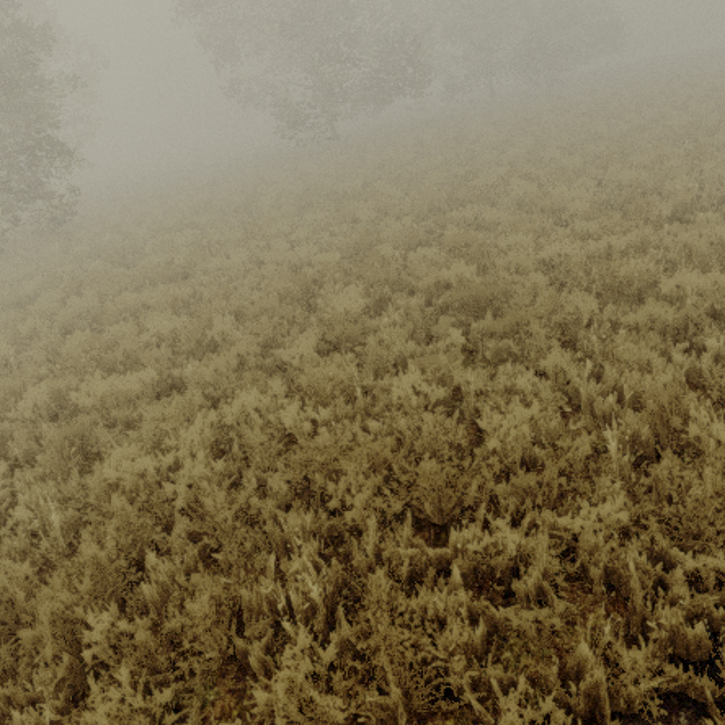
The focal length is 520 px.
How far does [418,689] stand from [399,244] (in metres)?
8.23

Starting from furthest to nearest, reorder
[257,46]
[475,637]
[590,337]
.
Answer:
[257,46] > [590,337] > [475,637]

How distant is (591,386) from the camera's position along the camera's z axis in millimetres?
5181

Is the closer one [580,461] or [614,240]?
[580,461]

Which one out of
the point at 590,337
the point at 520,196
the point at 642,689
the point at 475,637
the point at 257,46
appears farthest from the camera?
the point at 257,46

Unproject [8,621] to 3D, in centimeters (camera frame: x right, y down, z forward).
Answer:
(-274, 198, 423)

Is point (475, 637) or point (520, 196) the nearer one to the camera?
point (475, 637)

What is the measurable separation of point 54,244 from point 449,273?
14.9 metres

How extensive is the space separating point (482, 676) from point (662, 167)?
11455 millimetres

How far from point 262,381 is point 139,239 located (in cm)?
1264

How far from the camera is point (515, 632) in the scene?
11.7ft

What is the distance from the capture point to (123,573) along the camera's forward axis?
4.69 metres

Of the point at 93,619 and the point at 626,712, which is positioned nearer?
the point at 626,712

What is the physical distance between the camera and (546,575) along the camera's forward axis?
149 inches

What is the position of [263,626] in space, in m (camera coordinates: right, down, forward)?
(-0.68, 1.78, 3.76)

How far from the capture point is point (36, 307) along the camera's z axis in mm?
10712

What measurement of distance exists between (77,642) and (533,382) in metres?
4.64

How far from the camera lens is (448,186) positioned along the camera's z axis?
1480 centimetres

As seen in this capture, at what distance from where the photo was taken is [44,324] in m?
9.94

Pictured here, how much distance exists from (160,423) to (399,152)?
18.9 metres

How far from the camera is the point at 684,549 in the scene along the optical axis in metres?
3.73

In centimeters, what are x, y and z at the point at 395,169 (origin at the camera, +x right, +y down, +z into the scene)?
(118, -694, 1801)
